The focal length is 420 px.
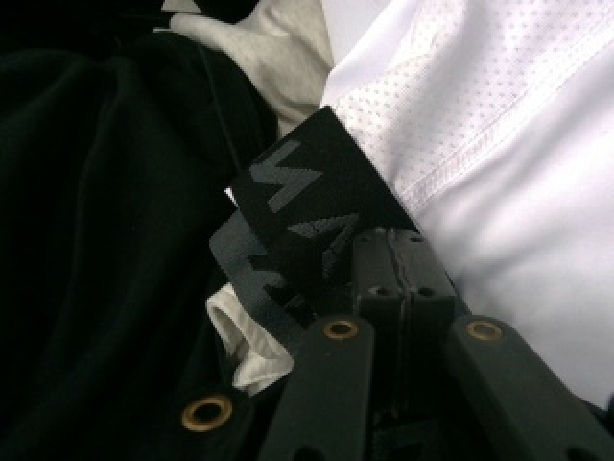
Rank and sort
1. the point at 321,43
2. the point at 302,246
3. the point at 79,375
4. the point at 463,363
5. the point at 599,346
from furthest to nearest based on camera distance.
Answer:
the point at 321,43, the point at 79,375, the point at 302,246, the point at 599,346, the point at 463,363

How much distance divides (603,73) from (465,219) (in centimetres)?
4.9

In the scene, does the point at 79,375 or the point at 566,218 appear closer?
the point at 566,218

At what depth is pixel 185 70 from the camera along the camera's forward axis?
0.943 feet

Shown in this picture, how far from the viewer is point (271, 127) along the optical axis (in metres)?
0.282

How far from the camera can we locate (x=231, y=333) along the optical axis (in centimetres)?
22.5

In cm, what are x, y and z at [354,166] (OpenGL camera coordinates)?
(1.4, 1.8, -11.8)

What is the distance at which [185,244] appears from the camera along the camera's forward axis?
0.225 meters

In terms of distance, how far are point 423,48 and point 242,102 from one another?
165 millimetres

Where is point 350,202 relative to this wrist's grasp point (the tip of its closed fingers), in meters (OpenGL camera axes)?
(-0.007, 0.017, -0.007)

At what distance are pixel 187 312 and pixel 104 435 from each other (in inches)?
3.15

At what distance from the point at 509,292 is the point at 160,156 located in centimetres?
19.8

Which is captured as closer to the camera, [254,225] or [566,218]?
[566,218]

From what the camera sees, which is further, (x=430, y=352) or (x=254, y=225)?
(x=254, y=225)

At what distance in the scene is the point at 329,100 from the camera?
0.152 meters

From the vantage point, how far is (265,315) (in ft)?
0.465

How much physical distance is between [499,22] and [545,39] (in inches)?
0.54

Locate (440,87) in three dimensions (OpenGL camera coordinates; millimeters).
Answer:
(40, 43, -122)

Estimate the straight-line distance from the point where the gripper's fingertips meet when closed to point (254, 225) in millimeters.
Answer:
38

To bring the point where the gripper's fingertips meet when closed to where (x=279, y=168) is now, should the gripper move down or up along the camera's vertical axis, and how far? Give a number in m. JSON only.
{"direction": "up", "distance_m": 0.027}

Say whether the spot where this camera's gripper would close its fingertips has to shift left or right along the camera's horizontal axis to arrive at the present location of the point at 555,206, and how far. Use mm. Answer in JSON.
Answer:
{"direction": "right", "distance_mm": 41}

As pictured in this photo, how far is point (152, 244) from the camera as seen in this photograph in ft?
0.748

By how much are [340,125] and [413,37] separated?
39 mm

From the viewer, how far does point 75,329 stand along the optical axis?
22.7cm

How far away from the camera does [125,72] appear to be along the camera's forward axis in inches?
10.60

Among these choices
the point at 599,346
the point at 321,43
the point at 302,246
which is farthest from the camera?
the point at 321,43

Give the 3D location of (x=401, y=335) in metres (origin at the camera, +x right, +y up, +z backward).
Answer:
(0.018, -0.020, -0.078)
